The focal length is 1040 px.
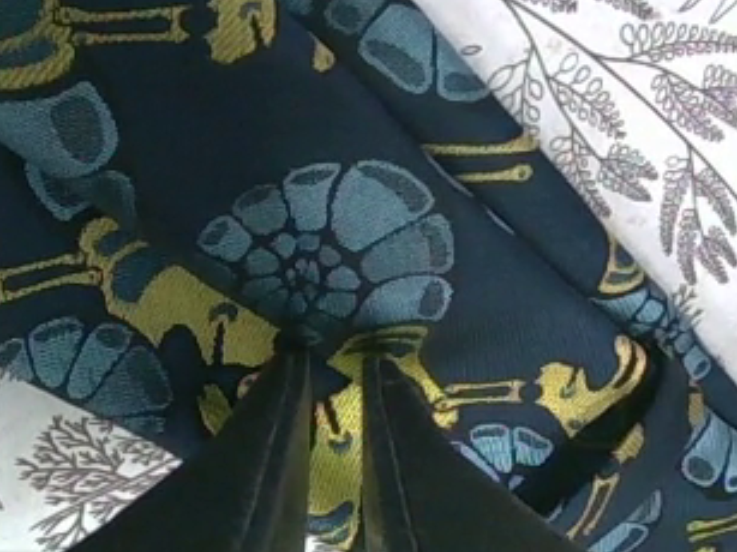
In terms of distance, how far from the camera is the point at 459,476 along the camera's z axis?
9.9 cm

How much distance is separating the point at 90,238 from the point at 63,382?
0.020m

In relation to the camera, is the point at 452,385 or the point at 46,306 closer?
the point at 46,306

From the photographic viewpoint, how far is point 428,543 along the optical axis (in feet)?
0.274

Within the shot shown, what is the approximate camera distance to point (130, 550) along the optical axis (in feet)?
0.262

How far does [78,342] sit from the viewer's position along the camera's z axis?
135mm

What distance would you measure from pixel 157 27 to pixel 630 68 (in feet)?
0.239

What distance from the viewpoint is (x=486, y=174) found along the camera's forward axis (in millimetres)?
148

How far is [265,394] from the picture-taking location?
0.127 meters

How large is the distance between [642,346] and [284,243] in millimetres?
70

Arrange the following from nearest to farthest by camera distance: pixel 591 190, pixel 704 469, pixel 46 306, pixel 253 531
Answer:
1. pixel 253 531
2. pixel 46 306
3. pixel 591 190
4. pixel 704 469

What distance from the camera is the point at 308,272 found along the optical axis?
5.59 inches

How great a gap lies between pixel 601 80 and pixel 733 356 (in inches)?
2.61

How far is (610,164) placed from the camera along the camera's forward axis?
16.1cm

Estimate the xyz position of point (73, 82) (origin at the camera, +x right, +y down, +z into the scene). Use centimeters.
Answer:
(-3.5, -2.3, 12.0)

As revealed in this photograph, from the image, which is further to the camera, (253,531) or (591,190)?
(591,190)

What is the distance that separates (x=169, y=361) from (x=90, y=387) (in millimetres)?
11

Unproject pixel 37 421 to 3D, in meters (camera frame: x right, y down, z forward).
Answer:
(-0.045, 0.020, 0.140)

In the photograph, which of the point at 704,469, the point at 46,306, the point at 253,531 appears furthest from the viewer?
the point at 704,469

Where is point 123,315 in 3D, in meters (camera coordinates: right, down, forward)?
(-0.033, 0.005, 0.136)

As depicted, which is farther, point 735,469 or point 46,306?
point 735,469

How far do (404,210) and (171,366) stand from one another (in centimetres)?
3.9

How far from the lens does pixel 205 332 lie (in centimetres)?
14.2
